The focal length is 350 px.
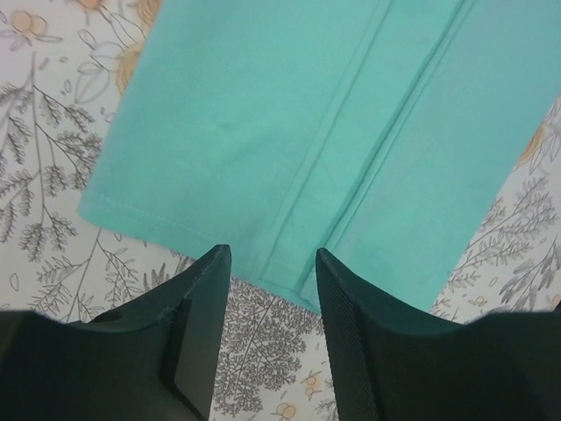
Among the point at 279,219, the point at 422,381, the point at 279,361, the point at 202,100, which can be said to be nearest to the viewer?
the point at 422,381

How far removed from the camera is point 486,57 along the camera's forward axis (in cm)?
21.7

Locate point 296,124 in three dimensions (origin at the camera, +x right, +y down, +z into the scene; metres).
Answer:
(0.014, -0.054, 0.212)

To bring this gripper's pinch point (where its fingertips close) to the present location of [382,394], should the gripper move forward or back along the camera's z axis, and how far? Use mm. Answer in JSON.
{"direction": "back", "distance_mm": 87}

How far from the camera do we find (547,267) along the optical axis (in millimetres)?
257

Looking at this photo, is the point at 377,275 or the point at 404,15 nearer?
the point at 404,15

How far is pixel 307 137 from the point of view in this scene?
0.21 meters

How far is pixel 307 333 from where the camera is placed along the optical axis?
244 millimetres

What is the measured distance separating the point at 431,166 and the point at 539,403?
221mm

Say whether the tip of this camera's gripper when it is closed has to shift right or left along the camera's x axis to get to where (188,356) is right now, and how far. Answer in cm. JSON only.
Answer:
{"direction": "left", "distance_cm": 2.0}

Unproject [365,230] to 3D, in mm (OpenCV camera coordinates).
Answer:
(62, 11, 232)

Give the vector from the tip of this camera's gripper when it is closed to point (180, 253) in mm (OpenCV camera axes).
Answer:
(-58, 7, 70)

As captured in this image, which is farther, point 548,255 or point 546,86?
point 548,255

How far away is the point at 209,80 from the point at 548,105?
8.83 inches

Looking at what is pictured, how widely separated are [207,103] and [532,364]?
0.20 metres

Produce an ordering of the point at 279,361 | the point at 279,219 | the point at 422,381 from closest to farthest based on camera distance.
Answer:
the point at 422,381 < the point at 279,219 < the point at 279,361

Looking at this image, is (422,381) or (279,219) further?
(279,219)

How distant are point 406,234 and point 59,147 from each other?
22.6 cm

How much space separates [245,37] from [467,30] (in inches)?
5.45

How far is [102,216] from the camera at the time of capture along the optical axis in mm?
209

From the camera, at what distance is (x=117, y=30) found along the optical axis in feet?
0.62

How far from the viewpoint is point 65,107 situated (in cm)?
19.4

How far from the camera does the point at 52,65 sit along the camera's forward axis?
0.618 ft

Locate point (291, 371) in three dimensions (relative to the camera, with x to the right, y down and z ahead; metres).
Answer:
(0.013, 0.115, 0.249)

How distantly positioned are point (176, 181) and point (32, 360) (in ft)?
0.59

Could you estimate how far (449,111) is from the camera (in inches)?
8.73

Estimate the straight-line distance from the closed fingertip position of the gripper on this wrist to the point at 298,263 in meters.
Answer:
0.09
